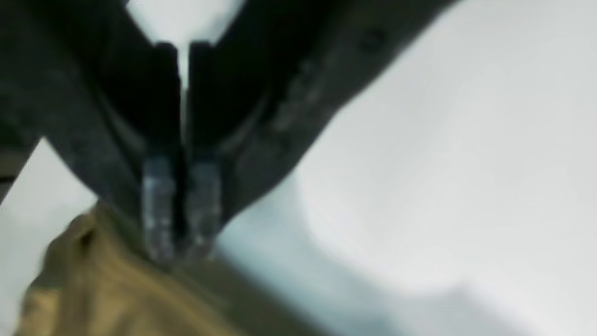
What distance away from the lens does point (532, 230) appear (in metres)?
0.16

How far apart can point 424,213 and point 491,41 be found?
0.05 metres

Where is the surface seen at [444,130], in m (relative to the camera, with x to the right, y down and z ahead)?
(0.043, -0.011, 0.168)

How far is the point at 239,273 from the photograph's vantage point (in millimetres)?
214

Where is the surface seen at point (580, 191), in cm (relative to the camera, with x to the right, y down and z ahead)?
(7.1, 0.6, 15.7)

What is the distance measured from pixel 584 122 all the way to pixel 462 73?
0.03 meters

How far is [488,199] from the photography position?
16.7 centimetres

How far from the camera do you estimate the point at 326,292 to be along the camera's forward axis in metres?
0.20

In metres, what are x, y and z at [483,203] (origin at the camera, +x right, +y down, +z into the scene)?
(0.053, 0.011, 0.167)

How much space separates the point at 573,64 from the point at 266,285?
4.90 inches

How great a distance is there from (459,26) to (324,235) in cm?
8.1

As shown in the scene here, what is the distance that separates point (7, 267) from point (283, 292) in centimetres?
22.2

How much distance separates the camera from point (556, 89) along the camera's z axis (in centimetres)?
15.4

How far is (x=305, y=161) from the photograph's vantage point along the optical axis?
190 millimetres

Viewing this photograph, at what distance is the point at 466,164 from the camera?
16.7cm

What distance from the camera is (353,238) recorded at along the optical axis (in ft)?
0.62

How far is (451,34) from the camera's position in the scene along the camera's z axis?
0.530 feet

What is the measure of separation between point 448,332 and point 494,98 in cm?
7.6
